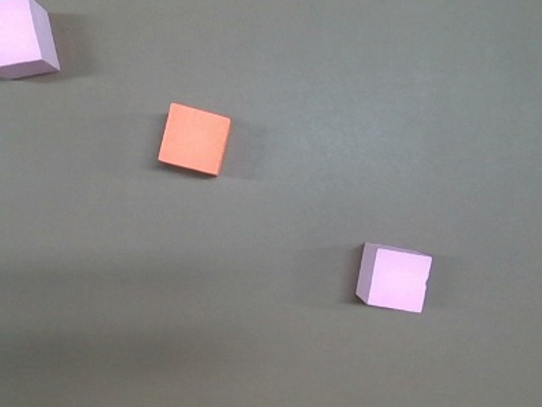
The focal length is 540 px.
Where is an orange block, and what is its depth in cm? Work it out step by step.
Location: (197, 133)
Edge pixels: (165, 132), (224, 147)
Apparent size = √((224 - 165)² + (147 - 132)²) = 61 px
Actual size ≈ 6.2 cm
Depth = focal length × actual size / apparent size = 540 × 6.2 / 61 = 54.9 cm
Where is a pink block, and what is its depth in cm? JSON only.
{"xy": [13, 31], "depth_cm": 53.0}
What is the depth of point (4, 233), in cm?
61.7
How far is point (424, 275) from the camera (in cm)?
57.0
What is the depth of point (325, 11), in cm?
59.0
